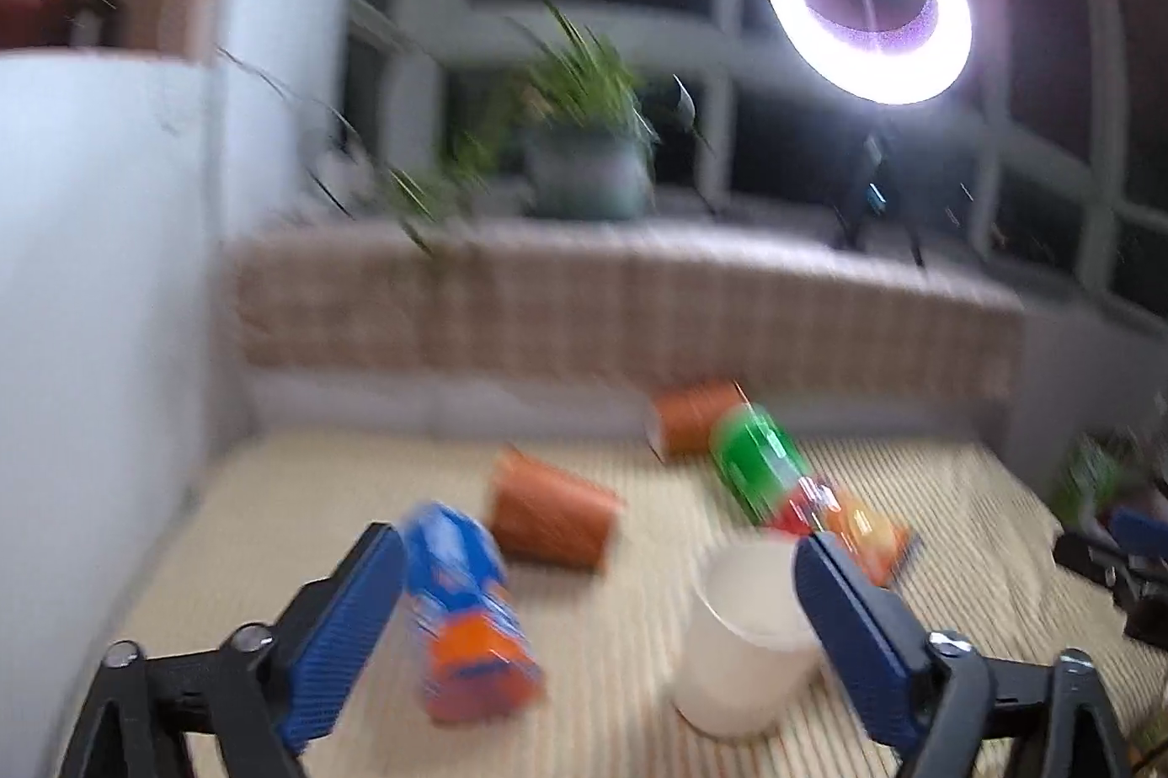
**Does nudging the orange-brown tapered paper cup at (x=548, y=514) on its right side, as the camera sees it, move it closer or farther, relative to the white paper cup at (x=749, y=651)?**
farther

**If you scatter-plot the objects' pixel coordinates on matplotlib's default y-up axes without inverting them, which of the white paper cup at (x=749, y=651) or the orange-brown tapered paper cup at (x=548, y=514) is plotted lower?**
the orange-brown tapered paper cup

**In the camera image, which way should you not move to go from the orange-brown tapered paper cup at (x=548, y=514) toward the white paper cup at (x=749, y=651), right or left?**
left

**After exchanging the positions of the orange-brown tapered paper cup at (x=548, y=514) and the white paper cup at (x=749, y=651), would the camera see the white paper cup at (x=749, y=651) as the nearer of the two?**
no

